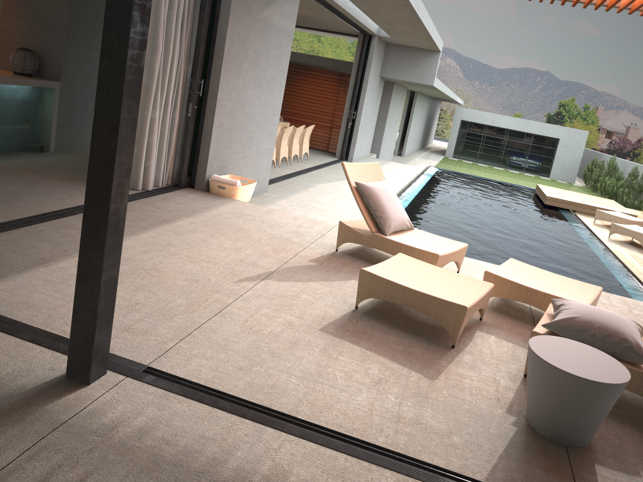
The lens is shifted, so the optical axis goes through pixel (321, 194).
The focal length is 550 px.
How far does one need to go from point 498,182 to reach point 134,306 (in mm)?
14525

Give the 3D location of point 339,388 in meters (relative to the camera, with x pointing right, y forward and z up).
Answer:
(0.09, 2.81, -0.98)

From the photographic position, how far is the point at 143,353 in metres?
2.80

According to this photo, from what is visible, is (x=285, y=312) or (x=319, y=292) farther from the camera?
(x=319, y=292)

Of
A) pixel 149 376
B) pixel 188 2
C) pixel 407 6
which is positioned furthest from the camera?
pixel 407 6

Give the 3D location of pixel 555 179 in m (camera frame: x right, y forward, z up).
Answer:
(12.33, 29.25, 0.77)

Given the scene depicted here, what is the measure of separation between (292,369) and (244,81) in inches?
189

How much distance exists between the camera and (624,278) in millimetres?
7544

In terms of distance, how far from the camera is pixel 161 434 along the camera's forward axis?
2186 millimetres

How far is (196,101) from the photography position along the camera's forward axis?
639 centimetres

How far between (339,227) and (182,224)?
4.74 ft

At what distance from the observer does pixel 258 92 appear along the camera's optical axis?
7521 mm

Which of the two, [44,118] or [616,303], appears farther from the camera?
[44,118]

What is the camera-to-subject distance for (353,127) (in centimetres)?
1450

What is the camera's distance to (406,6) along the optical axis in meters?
8.99

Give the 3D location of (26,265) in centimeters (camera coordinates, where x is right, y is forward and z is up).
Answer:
(-191, 358, -46)

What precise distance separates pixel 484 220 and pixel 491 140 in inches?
842

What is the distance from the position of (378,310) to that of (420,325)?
0.31 m

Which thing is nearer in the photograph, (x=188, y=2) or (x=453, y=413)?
(x=453, y=413)

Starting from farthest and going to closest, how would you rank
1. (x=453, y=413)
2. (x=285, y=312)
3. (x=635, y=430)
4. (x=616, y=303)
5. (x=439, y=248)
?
(x=616, y=303) > (x=439, y=248) > (x=285, y=312) > (x=635, y=430) > (x=453, y=413)

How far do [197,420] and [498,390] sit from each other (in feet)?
5.60

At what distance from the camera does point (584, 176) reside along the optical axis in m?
28.0

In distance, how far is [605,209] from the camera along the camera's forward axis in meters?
12.9
